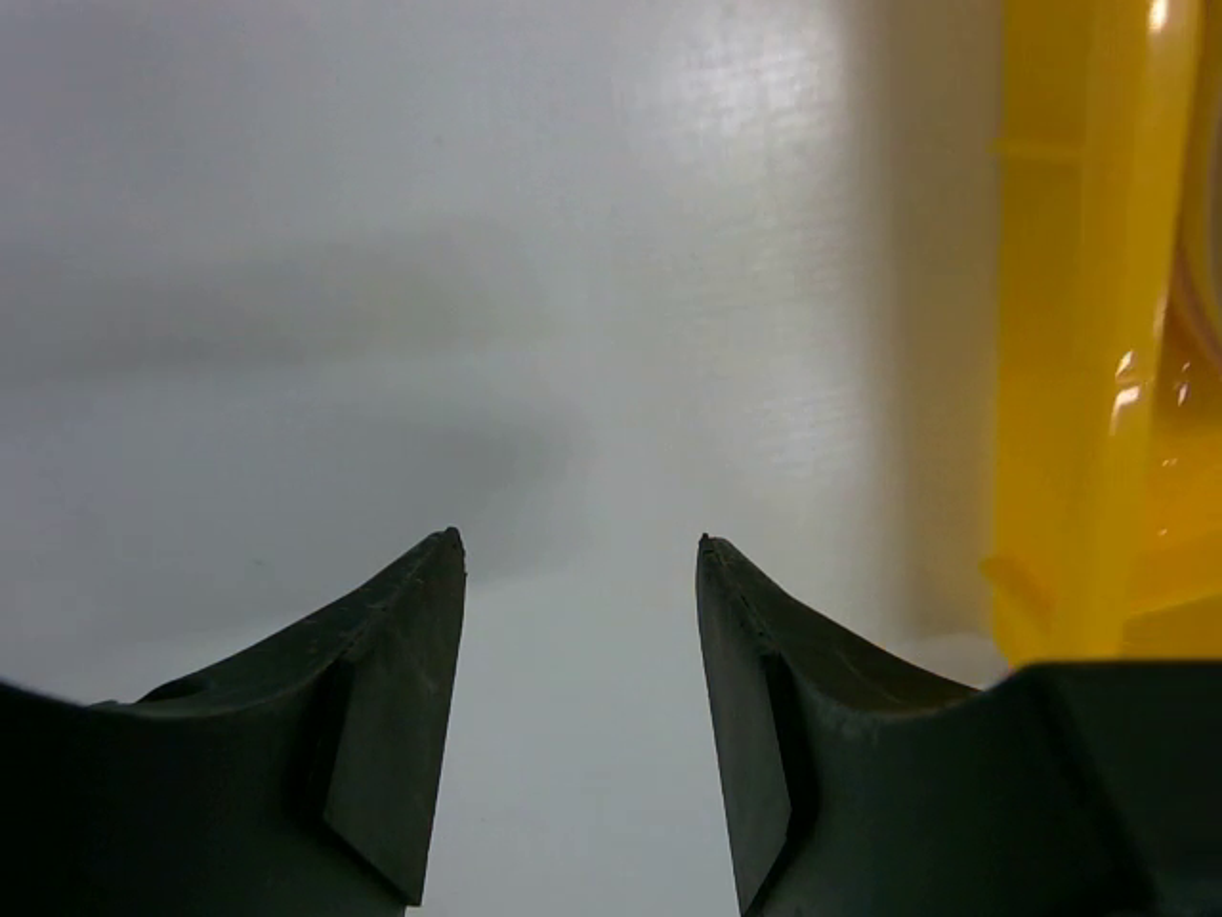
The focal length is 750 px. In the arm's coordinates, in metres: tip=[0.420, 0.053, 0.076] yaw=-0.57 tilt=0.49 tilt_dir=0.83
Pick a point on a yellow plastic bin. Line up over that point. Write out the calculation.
Yellow plastic bin: pixel (1104, 568)
Spot straight below the gripper: (571, 441)
Error right in the image ≈ 0.121 m
Error up in the image ≈ -0.016 m
Image right, in the arm's axes = (cos(yaw), sin(yaw)) = (cos(-0.57), sin(-0.57)) = (0.842, -0.540)
Image up, in the arm's axes = (-sin(yaw), cos(yaw)) = (0.540, 0.842)
Move = error right × image right + error up × image up = 0.121 × (0.842, -0.540) + (-0.016) × (0.540, 0.842) = (0.093, -0.079) m
Target = tip + move = (0.420, 0.053) + (0.093, -0.079) = (0.513, -0.026) m
Length of the move = √(0.093² + (-0.079)²) = 0.122 m
Lined up before the move (within 0.02 m)? 0.122 ≥ 0.02, so no
